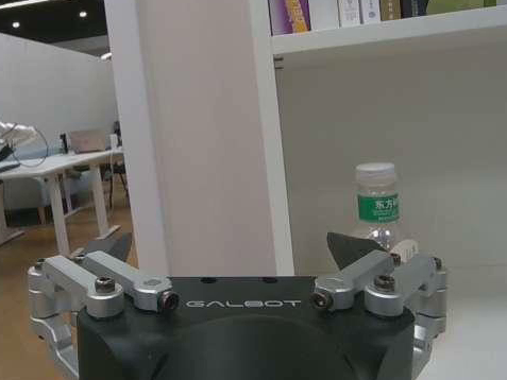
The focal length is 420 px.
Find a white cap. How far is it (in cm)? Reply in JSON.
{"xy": [375, 173], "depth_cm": 42.6}
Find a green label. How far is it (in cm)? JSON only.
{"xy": [373, 208], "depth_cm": 42.8}
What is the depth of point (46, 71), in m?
5.479
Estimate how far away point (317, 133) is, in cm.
64.2
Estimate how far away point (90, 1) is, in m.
6.666
